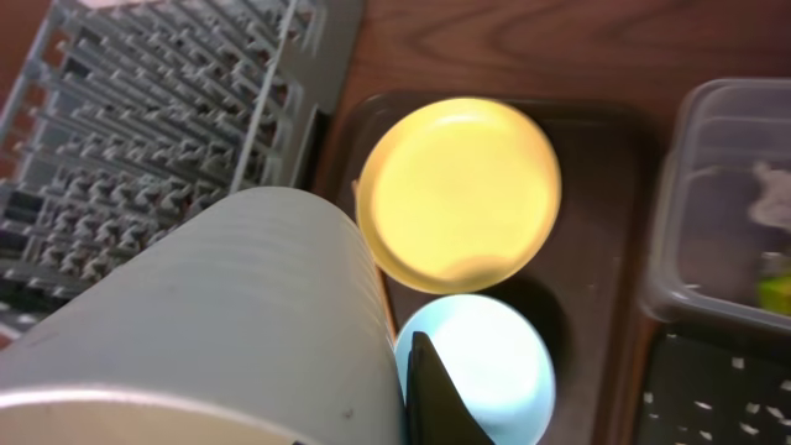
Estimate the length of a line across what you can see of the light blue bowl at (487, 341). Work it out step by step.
Actual size ≈ 12.0 cm
Opposite edges: (406, 322), (553, 402)
Size in pixels = √((553 - 406)² + (402 - 322)²) = 167 px
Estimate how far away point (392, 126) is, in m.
0.430
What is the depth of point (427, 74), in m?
0.433
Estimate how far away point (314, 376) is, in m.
0.062
